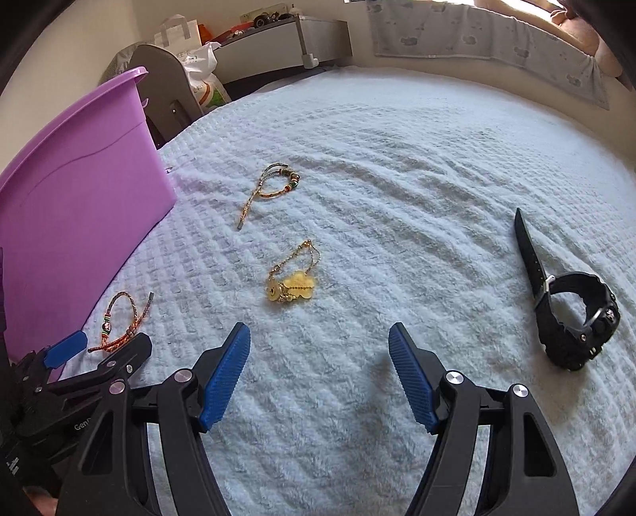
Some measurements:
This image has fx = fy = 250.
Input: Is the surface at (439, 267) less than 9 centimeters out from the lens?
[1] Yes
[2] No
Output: [2]
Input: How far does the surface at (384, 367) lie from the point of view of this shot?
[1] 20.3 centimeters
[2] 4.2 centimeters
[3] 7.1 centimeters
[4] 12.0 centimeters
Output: [4]
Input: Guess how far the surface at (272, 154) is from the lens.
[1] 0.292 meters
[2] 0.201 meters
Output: [1]
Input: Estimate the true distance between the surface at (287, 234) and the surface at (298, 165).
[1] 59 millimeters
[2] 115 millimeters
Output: [2]
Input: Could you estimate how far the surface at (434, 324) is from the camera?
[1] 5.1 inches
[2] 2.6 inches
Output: [1]
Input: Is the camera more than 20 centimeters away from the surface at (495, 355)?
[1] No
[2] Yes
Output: [1]
